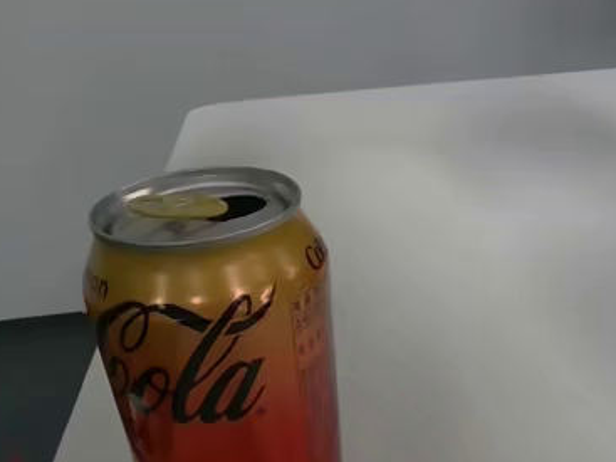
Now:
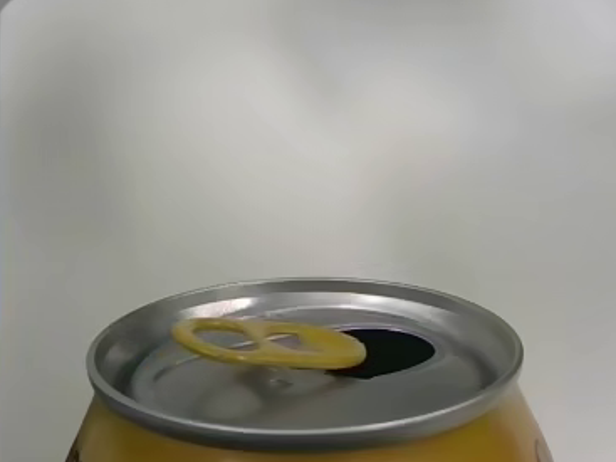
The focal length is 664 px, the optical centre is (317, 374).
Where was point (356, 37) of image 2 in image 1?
[521, 164]
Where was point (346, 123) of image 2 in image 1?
[510, 212]
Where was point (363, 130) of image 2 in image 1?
[527, 218]
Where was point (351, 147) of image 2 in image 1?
[515, 227]
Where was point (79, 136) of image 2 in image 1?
hidden
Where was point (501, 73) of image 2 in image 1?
out of view
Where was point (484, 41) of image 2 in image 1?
out of view
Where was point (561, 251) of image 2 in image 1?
out of view
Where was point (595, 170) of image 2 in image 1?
out of view
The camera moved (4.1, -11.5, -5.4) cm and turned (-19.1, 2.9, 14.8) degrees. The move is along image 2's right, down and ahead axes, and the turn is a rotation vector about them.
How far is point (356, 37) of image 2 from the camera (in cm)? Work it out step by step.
In image 1: (521, 164)
Lens distortion: small
With the camera's turn undone = (521, 164) rotated by (19.1, -2.9, -14.8) degrees = (418, -166)
Parallax in y = -166 − 37 = -203 px
Pixels from centre = -166 − 374 = -540 px
Depth = (focal length × move down − pixels from centre × move ahead) / parallax = (664 × (-11.5) − (-540) × (-5.4)) / (-203) = (-7636 − 2916) / (-203) = -10552 / (-203) = 52.0 cm
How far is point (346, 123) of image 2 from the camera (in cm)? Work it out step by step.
In image 1: (510, 212)
Lens distortion: small
With the camera's turn undone = (510, 212) rotated by (19.1, -2.9, -14.8) degrees = (417, -98)
Parallax in y = -98 − 123 = -221 px
Pixels from centre = -98 − 374 = -472 px
Depth = (focal length × move down − pixels from centre × move ahead) / parallax = (664 × (-11.5) − (-472) × (-5.4)) / (-221) = (-7636 − 2548.8) / (-221) = -10184.8 / (-221) = 46.1 cm
